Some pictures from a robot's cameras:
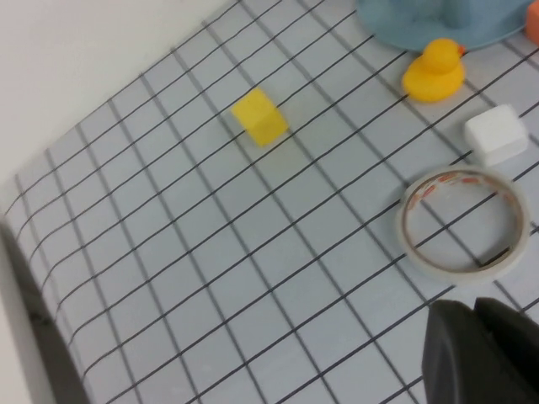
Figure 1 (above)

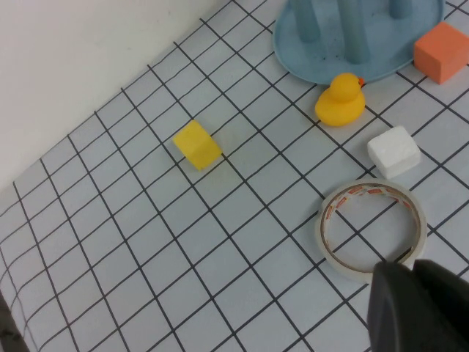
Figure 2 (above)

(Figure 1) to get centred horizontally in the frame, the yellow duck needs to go left.
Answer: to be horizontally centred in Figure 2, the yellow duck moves left.
